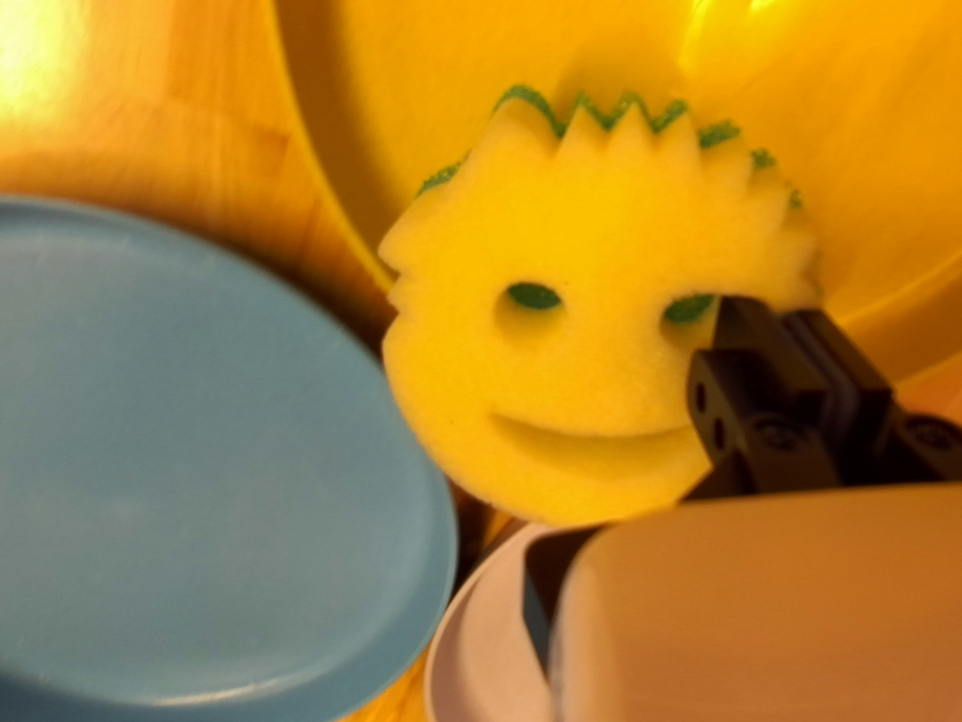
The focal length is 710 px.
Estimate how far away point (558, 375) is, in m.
0.156
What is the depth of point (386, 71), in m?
0.191
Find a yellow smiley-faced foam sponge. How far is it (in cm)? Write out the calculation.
Position in the image: (552, 375)
Edges: (460, 483), (695, 127)
Apparent size = sqrt((695 - 460)^2 + (483 - 127)^2) = 427 px
Actual size ≈ 9.3 cm
Depth = focal length * actual size / apparent size = 710 * 9.3 / 427 = 15.5 cm
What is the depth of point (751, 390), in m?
0.130
